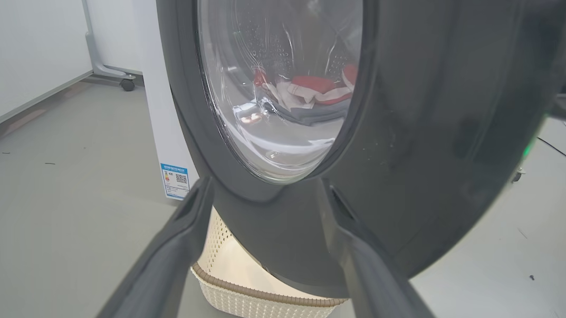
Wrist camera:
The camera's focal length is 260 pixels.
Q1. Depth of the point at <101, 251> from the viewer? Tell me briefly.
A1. It's roughly 53.3 centimeters from the lens.

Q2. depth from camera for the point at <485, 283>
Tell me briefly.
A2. Its depth is about 57.1 centimeters.

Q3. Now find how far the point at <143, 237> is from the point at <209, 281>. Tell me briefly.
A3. approx 30.4 centimeters

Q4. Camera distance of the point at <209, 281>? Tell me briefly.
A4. That's 35.6 centimeters.

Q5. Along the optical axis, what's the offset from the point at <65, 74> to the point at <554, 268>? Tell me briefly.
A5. That's about -33.9 centimeters.

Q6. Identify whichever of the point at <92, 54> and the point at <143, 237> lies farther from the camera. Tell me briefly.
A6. the point at <92, 54>

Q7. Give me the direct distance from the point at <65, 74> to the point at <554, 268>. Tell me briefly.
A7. That's roughly 167.4 centimeters.

